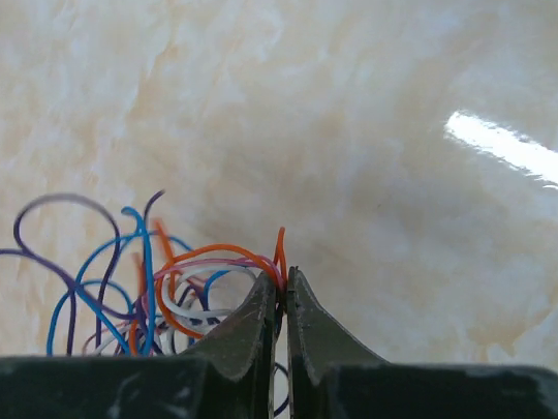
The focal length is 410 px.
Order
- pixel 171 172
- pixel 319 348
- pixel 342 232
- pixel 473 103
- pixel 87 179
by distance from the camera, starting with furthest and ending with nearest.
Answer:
pixel 87 179 → pixel 171 172 → pixel 342 232 → pixel 473 103 → pixel 319 348

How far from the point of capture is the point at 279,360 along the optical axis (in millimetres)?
85

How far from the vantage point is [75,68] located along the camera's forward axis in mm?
250

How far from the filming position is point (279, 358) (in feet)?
0.278

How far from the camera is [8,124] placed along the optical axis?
276mm

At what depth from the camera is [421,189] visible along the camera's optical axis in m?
0.177

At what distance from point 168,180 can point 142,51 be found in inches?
2.91

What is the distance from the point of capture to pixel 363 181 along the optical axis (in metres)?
0.187

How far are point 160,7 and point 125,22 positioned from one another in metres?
0.025

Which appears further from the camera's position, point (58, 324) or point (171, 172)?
point (58, 324)

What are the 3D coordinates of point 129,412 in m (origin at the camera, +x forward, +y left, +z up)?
(0.031, 0.012, -0.016)

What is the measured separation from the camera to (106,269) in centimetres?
24.8

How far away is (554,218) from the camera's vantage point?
0.158 m

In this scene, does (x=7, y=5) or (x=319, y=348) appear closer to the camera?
(x=319, y=348)

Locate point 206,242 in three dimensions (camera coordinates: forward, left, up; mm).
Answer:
(222, 39, -18)

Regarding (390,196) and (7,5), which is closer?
(390,196)

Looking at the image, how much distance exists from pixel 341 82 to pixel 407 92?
0.101 feet

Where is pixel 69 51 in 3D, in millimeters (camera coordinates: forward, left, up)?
(252, 127, 96)

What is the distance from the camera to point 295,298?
0.111m

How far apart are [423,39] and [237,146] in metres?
0.100

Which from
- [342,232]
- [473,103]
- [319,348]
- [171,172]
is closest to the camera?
[319,348]

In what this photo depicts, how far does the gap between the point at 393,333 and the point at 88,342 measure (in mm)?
191

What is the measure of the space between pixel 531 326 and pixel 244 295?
5.31 inches
